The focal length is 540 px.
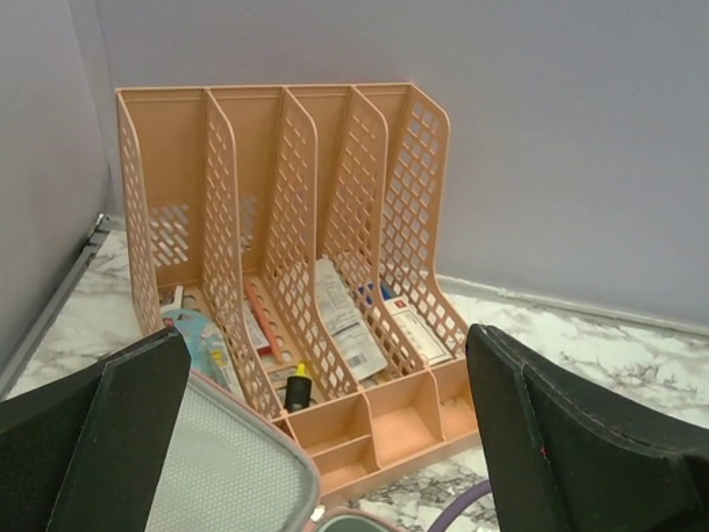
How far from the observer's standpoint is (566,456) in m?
0.084

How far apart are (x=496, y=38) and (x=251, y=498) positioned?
20.56 inches

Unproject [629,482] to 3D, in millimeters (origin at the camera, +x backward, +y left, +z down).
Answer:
(-66, -34, 27)

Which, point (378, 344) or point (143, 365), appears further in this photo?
point (378, 344)

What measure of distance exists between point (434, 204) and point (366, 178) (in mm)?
88

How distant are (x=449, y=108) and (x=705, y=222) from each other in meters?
0.401

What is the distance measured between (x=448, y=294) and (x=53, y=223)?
52.3 cm

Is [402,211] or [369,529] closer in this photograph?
[369,529]

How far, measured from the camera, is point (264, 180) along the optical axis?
607mm

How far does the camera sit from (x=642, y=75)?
1.984ft

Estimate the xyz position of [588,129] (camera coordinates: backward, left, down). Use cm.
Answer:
(-65.2, -28.6, -16.6)

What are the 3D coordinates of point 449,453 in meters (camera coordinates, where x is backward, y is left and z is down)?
(-0.569, -0.102, 0.201)

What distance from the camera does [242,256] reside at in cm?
67.7

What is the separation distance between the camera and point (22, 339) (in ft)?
1.931

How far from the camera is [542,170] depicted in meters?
0.692

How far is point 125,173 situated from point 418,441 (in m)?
0.392

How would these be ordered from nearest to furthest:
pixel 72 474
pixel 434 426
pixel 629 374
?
pixel 72 474 → pixel 434 426 → pixel 629 374

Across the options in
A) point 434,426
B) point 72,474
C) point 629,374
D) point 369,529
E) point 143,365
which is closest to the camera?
point 72,474

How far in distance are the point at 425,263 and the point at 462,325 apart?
9.2 cm

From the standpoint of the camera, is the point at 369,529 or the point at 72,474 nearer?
the point at 72,474

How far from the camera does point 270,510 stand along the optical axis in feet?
1.312

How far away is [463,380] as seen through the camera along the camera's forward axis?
2.007ft

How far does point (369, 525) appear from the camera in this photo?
42.6 cm
